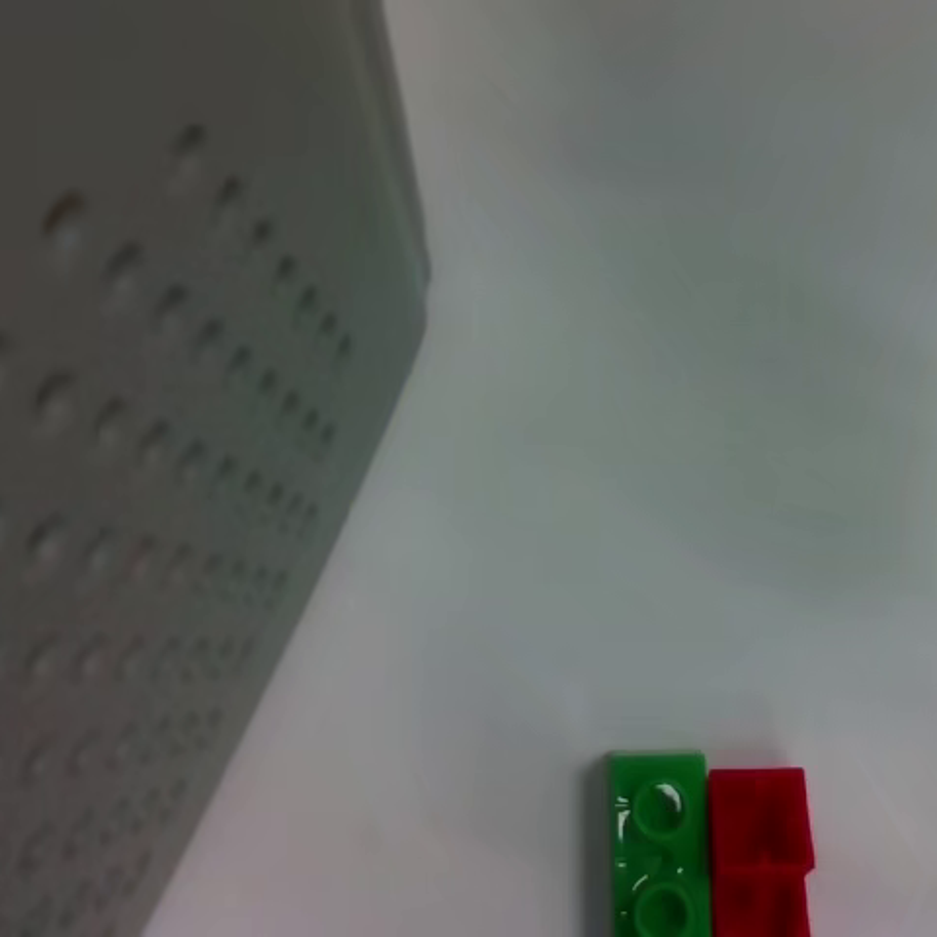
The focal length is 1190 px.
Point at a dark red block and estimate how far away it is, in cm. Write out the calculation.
Pixel: (748, 906)
Endpoints: (713, 906), (805, 906)
Size in pixels = 805 - 713 = 92 px
True size: about 1.4 cm
Depth = focal length * true size / size in pixels = 1190 * 1.4 / 92 = 18.1 cm
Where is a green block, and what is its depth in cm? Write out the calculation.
Pixel: (658, 809)
Endpoints: (611, 845), (704, 842)
Size in pixels = sqrt((704 - 611)^2 + (845 - 842)^2) = 93 px
True size: about 1.5 cm
Depth = focal length * true size / size in pixels = 1190 * 1.5 / 93 = 19.2 cm
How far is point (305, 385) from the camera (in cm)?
13.8
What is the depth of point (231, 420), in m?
0.12
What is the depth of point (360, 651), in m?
0.19
